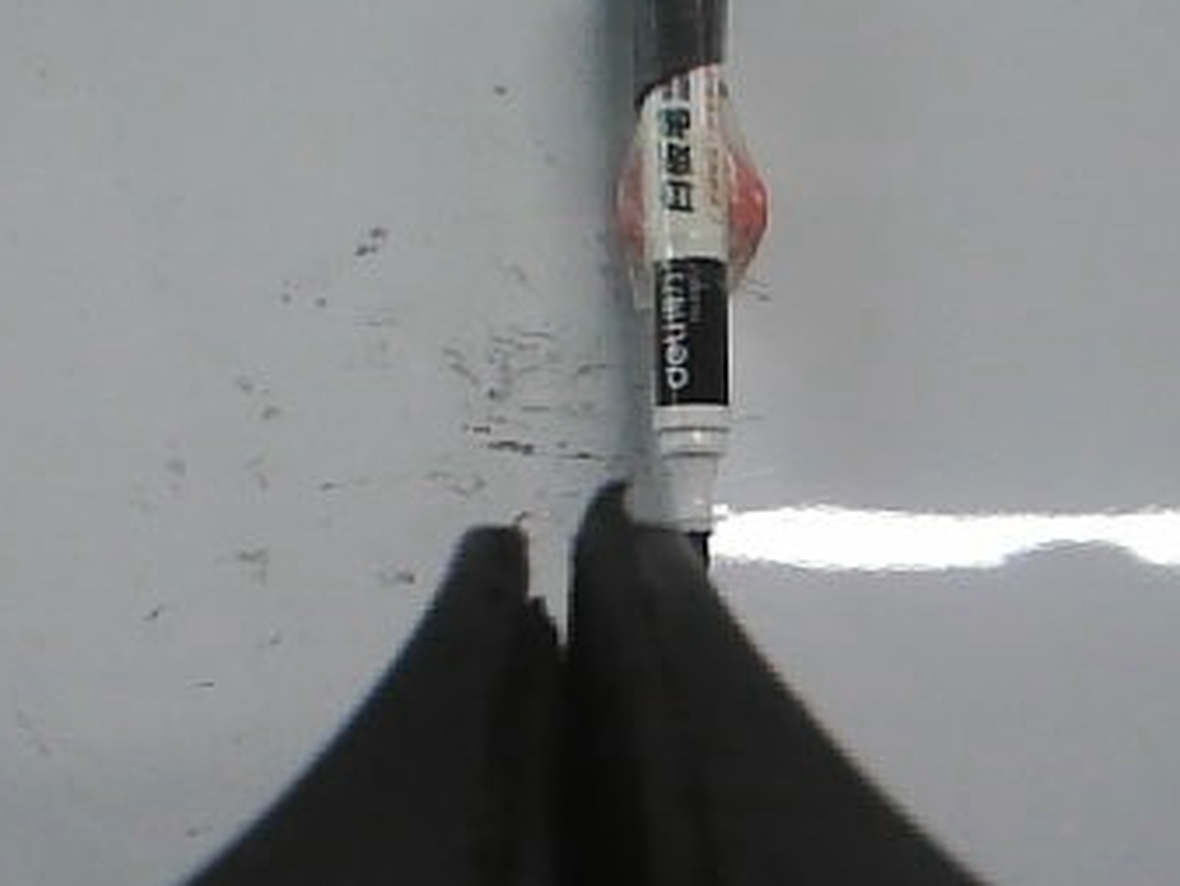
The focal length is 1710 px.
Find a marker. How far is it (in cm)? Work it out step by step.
Pixel: (691, 194)
Edges: (618, 210), (765, 210)
Size in the image = 765 − 618 = 147 px
True size ≈ 2.9 cm
Depth = focal length × true size / size in the image = 1710 × 2.9 / 147 = 33.7 cm
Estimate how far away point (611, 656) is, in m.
0.107
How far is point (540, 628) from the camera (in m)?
0.118
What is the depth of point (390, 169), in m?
0.353
